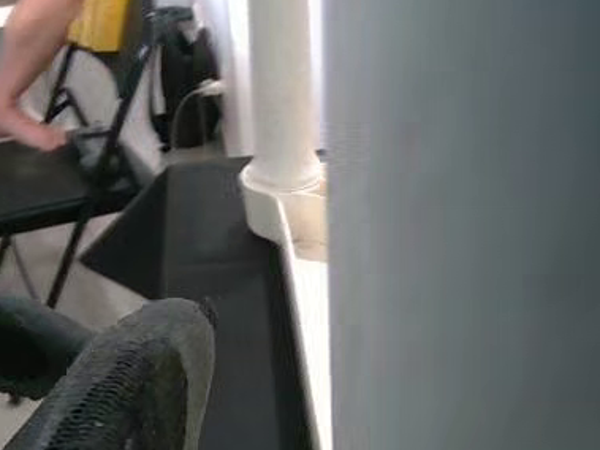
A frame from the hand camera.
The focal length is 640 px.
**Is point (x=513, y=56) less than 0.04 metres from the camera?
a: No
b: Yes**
a: No

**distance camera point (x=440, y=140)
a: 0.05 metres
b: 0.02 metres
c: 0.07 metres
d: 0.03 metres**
c: 0.07 metres

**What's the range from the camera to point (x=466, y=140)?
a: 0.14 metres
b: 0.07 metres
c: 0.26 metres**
b: 0.07 metres

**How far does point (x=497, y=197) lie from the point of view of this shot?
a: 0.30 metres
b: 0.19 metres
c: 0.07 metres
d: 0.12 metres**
c: 0.07 metres

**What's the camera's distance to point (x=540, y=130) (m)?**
0.07 metres

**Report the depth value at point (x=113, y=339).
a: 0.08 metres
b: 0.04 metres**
a: 0.08 metres

